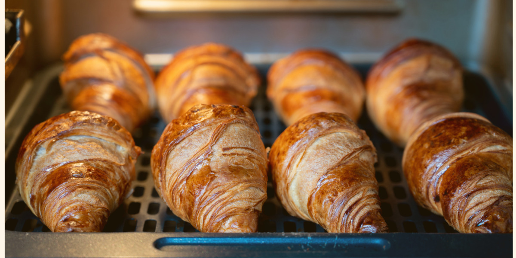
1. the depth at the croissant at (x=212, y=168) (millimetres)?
422 mm or so.
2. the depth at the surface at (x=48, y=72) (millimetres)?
578 mm or so.
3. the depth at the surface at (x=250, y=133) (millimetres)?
439 mm or so.
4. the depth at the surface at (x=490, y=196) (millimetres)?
417 mm or so.
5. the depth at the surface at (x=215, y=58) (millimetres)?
553 mm or so.
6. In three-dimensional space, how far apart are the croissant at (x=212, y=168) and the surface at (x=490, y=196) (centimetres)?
That's roughly 16.7 cm.
